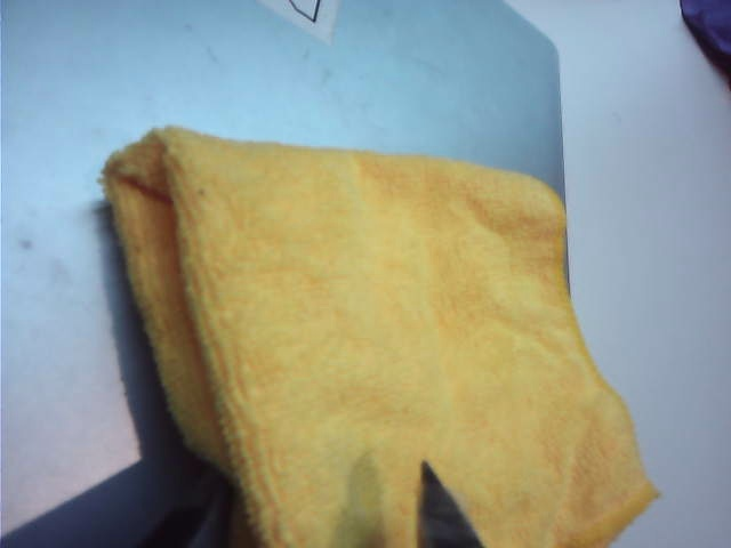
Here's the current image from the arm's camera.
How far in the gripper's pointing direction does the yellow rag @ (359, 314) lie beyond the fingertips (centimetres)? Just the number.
4
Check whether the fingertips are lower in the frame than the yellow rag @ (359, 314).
yes
